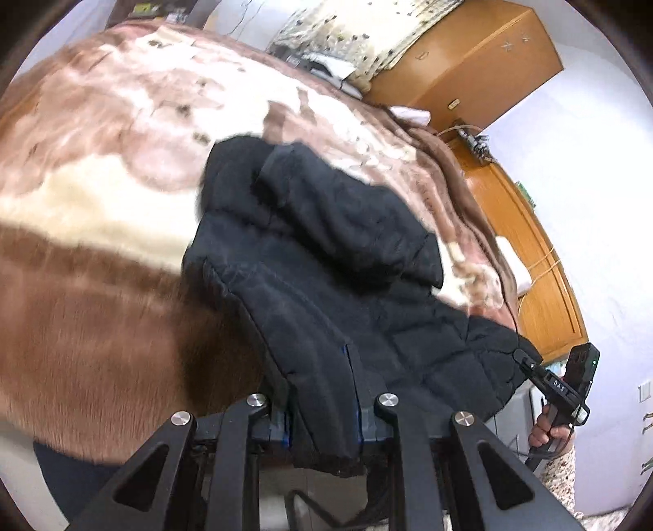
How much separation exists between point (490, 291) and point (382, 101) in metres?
1.453

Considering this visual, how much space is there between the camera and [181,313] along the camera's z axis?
0.235 meters

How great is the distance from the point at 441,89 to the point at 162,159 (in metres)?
1.504

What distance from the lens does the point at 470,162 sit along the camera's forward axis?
3.994 feet

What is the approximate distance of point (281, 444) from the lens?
6.7cm

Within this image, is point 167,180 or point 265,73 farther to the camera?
point 265,73

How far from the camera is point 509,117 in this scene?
1.052 meters

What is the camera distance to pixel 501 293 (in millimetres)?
691

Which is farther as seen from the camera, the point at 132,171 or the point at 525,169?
the point at 525,169

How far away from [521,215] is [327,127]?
3.383 feet

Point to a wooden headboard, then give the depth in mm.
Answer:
(538, 261), 862 mm

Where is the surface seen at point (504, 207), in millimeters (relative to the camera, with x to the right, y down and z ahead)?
(933, -401, 1020)

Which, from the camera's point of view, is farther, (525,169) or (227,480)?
(525,169)

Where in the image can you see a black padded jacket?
(326, 253)

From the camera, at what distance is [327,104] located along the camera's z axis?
814 mm

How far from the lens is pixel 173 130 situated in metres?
0.332

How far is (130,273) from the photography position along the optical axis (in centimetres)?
22.1

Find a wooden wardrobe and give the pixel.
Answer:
[469,52]

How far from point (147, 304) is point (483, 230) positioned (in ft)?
3.487

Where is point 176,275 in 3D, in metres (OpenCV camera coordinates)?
(-0.170, -0.010, 0.254)
